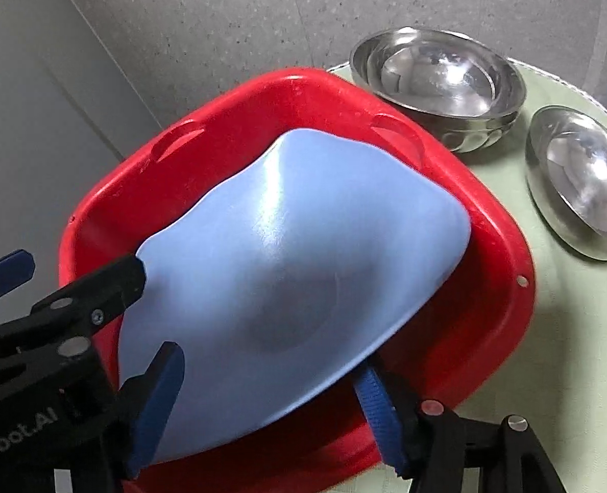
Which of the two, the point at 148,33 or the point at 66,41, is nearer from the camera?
the point at 66,41

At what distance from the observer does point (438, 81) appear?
9.21 inches

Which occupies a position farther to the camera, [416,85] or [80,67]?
[80,67]

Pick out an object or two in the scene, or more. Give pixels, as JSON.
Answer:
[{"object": "pale blue plate", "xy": [271, 277]}, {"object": "red square plate", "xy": [491, 256]}]

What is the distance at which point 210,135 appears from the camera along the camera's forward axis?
0.20 metres

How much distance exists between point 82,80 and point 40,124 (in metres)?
0.26

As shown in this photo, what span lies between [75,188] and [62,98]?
1.040 ft

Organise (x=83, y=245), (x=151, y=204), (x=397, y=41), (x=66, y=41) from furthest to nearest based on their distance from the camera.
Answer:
(x=66, y=41), (x=397, y=41), (x=151, y=204), (x=83, y=245)

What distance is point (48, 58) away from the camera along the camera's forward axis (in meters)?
0.60

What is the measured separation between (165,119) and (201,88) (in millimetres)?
254

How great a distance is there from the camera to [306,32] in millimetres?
892

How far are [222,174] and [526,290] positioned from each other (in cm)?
20.8

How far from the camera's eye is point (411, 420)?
7.1 centimetres

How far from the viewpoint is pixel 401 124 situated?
156 mm

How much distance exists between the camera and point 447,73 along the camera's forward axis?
0.23 m

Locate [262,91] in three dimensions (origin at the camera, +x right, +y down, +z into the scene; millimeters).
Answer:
(-26, -110, 200)

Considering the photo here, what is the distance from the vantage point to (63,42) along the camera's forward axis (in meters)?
0.64

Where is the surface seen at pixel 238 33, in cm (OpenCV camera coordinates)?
(-20.3, -75.3, 89.2)
